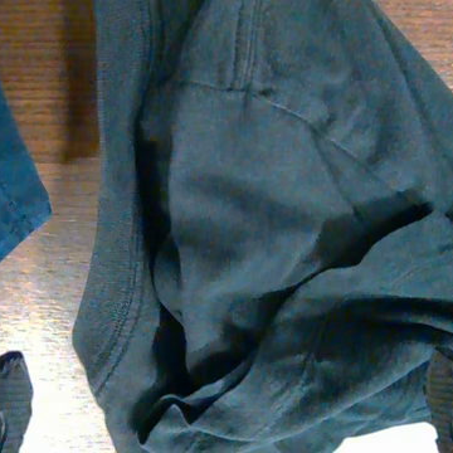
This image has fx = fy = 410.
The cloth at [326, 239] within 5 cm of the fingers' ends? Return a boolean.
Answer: false
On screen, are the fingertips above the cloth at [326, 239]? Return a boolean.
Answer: false
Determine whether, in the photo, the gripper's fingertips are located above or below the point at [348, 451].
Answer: above
